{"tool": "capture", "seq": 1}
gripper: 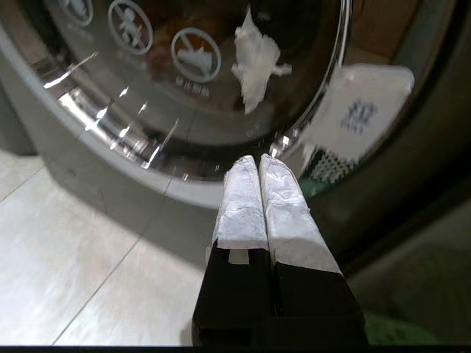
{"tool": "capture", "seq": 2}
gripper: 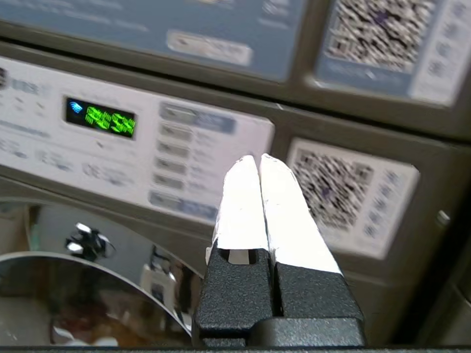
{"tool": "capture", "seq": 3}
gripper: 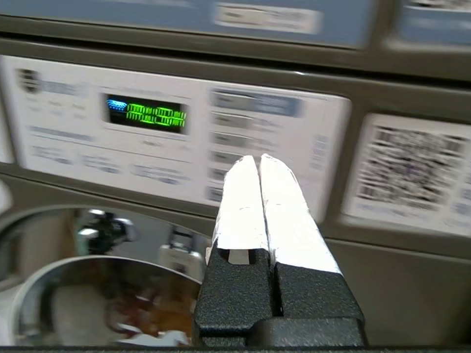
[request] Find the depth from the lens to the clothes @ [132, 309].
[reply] approximately 14.9 inches
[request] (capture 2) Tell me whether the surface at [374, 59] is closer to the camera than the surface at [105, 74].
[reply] yes
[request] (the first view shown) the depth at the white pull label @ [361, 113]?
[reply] approximately 11.4 inches
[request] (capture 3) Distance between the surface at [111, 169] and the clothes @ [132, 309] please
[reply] approximately 7.5 inches
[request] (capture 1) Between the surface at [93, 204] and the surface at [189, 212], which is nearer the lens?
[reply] the surface at [189, 212]
